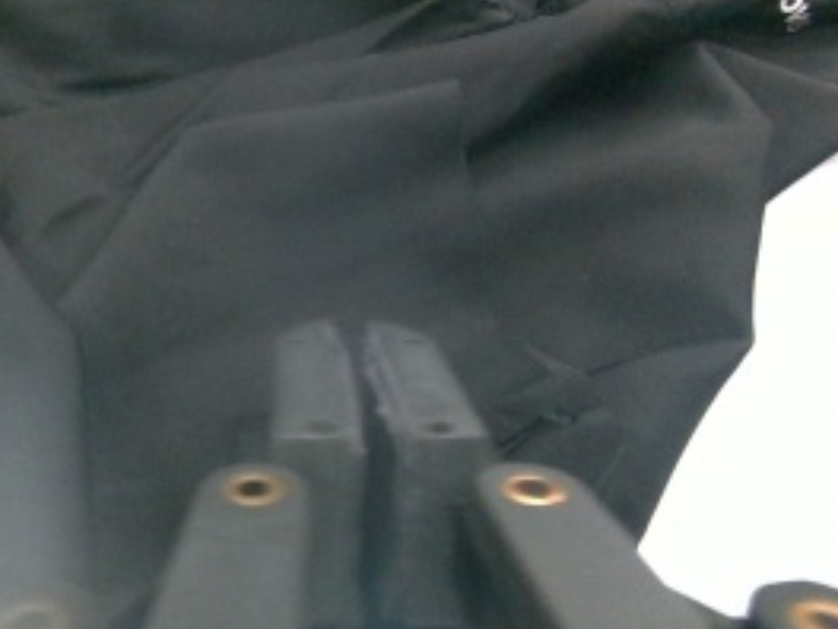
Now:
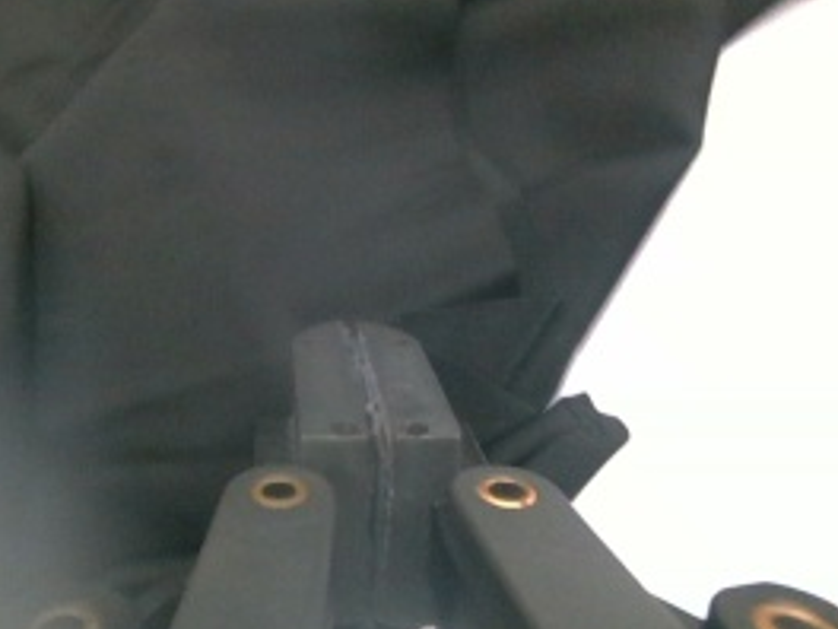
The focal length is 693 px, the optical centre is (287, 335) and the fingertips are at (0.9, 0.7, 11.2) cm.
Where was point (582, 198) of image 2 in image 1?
[638, 381]
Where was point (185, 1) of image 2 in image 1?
[208, 130]
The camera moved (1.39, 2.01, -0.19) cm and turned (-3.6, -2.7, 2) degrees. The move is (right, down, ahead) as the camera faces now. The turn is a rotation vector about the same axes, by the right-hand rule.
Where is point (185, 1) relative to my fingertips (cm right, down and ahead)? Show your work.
Same point in image 1: (208, 130)
Lens distortion: small
Without the rotation = (208, 130) rotated by (3.6, 2.7, -2) degrees = (232, 85)
Disparity in y = 85 - 1 = 84 px
Pixels from centre = 85 - 335 = -250 px
Depth = (focal length * move down - pixels from centre * move ahead) / disparity = (693 * 2.01 - (-250) * (-0.19)) / 84 = (1392.93 - 47.5) / 84 = 1345.43 / 84 = 16.0 cm
Right of the camera = (x - centre x) * depth / focal length = (185 - 287) * 16.0 / 693 = -2.4 cm
Down from the camera = (y - centre y) * depth / focal length = (1 - 335) * 16.0 / 693 = -7.7 cm
From the fingertips = (right, down, depth) - fingertips = (-2.4, -7.7, 16.0) - (0.9, 0.7, 11.2) = (-3.3, -8.4, 4.8) cm
If I closed now, would that point be between the fingertips? no
